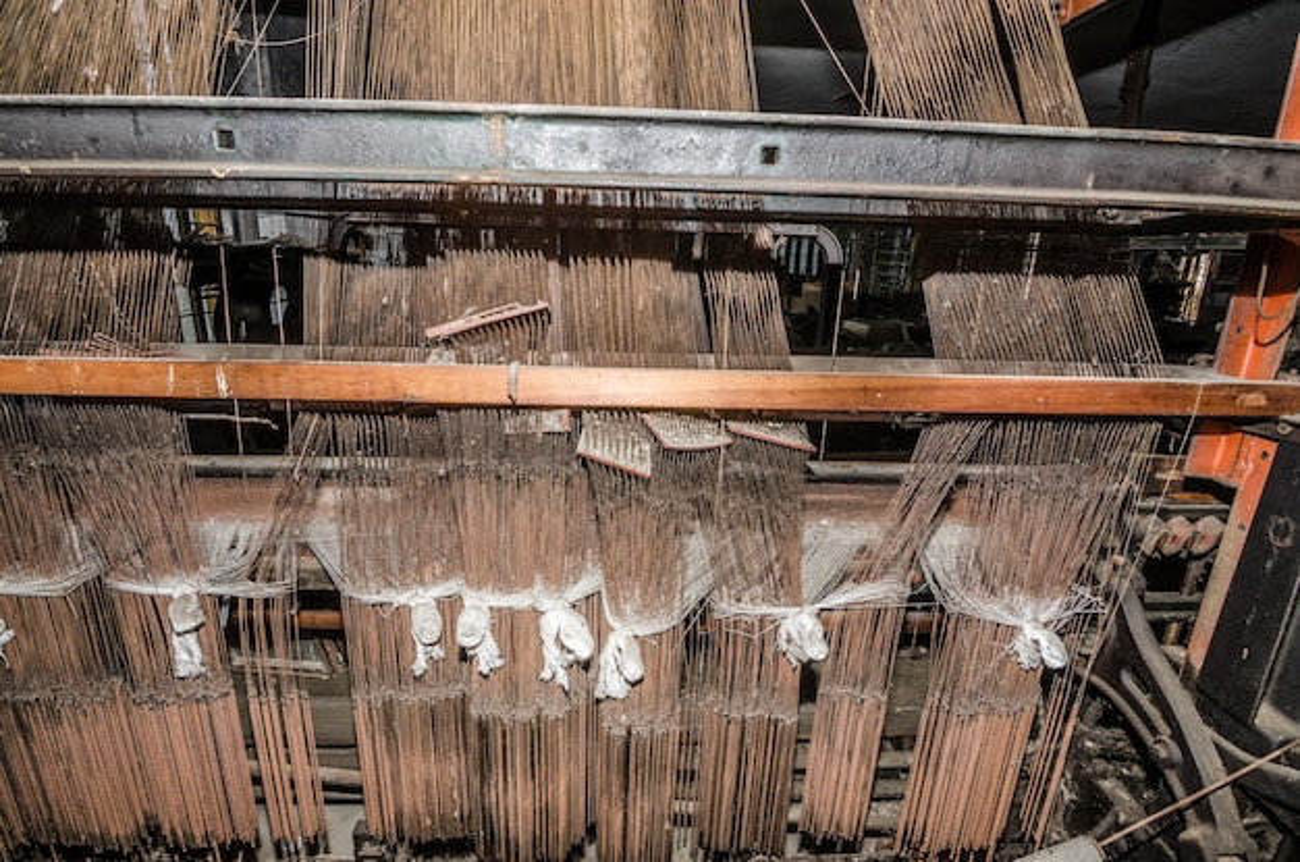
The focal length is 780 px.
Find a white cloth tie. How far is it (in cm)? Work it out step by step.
Pixel: (563, 642)
Endpoints: (559, 686), (567, 605)
Size in pixels = √((567 − 559)² + (686 − 605)²) = 81 px
Actual size ≈ 9.9 cm
Depth = focal length × actual size ÷ size in pixels = 780 × 9.9 ÷ 81 = 95.3 cm
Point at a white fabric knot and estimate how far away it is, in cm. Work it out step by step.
Pixel: (187, 634)
Endpoints: (185, 588), (190, 678)
Size in pixels = √((190 − 185)² + (678 − 588)²) = 90 px
Actual size ≈ 11.1 cm
Depth = focal length × actual size ÷ size in pixels = 780 × 11.1 ÷ 90 = 96.2 cm
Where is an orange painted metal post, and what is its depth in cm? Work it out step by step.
Pixel: (1247, 360)
Endpoints: (1197, 671), (1296, 42)
Size in pixels = √((1296 − 1197)² + (671 − 42)²) = 637 px
Actual size ≈ 80.5 cm
Depth = focal length × actual size ÷ size in pixels = 780 × 80.5 ÷ 637 = 98.6 cm
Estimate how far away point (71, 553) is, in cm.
96.1
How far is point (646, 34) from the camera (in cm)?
84.3
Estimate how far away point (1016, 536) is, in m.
0.988
